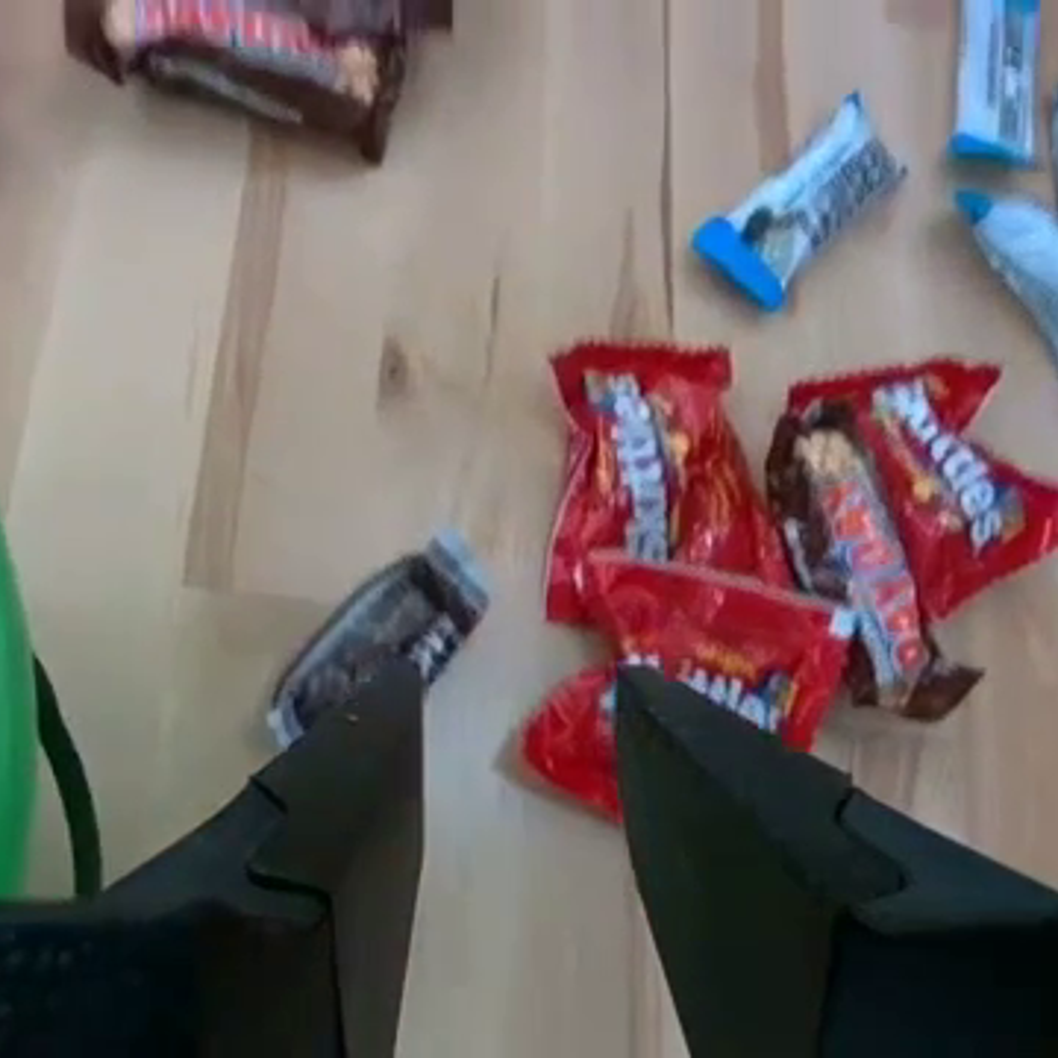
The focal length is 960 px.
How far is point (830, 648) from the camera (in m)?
0.253
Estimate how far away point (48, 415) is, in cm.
23.9
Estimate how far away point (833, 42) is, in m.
0.339
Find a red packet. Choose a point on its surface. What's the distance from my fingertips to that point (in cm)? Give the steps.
Where the fingertips would meet: pixel (525, 705), depth ≈ 11.0 cm
Red packet: pixel (659, 501), depth ≈ 25.3 cm
Forward = object depth − fingertip depth = 25.3 − 11.0 = 14.3 cm
Right of the fingertips ≈ 4.9 cm
Down from the fingertips ≈ -2.9 cm
Distance = √(forward² + right² + down²) = √(14.3² + 4.9² + (-2.9)²) = 15.4 cm
